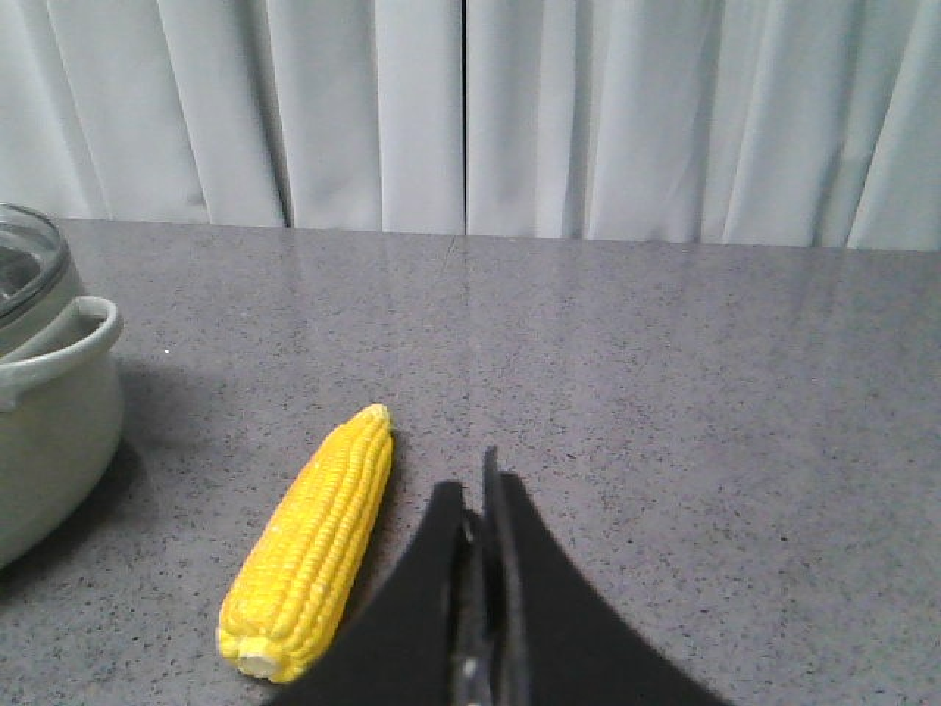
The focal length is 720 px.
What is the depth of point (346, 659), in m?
0.07
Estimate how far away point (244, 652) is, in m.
0.30
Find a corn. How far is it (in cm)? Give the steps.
Position in the image: (310, 543)
Endpoints: (271, 518), (361, 563)
Apparent size = sqrt((361 - 271)**2 + (563 - 518)**2) = 101 px
Real size ~ 4.9 cm
Depth = focal length * real size / apparent size = 720 * 4.9 / 101 = 34.9 cm
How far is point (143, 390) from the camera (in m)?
0.53
